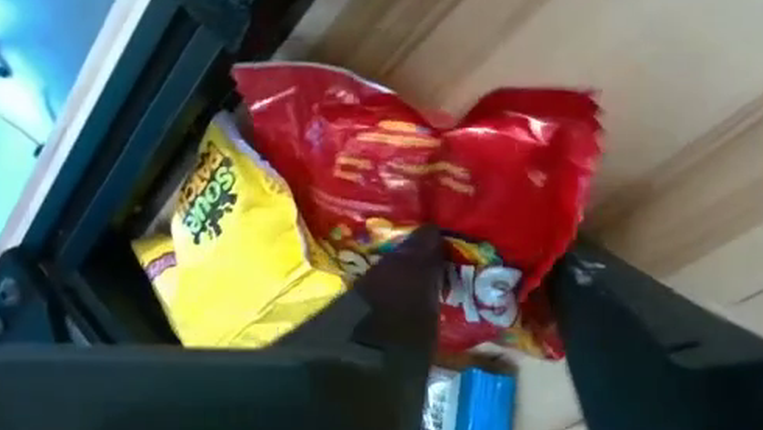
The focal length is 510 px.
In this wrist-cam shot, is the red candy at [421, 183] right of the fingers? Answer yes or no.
No.
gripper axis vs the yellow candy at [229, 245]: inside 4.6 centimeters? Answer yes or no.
No.
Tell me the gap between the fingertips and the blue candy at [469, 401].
Roughly 1.4 inches.
